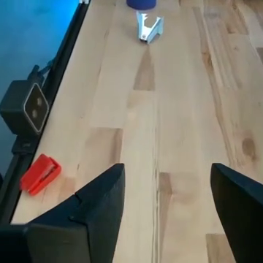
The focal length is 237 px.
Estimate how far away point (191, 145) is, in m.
0.287
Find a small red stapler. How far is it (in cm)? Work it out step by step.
Location: (42, 174)
Edges: (30, 168), (48, 183)
Apparent size = √((48 - 30)² + (183 - 168)²) = 23 px
True size ≈ 2.4 cm
Depth = focal length · true size / apparent size = 237 · 2.4 / 23 = 24.7 cm
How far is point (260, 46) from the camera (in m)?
0.428
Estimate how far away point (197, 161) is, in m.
0.274
